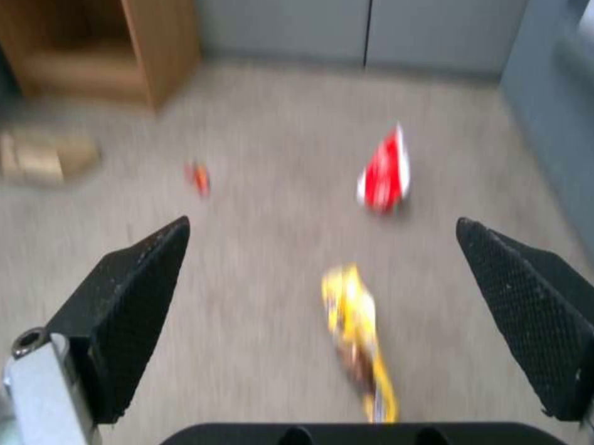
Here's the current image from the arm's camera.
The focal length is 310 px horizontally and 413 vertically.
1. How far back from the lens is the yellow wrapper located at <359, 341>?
40.3 centimeters
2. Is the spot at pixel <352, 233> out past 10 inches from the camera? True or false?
true
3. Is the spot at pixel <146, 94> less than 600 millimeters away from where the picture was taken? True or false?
false
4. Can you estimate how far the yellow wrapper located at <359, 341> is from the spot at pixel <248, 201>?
31.8 centimeters
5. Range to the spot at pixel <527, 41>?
71.1 centimeters
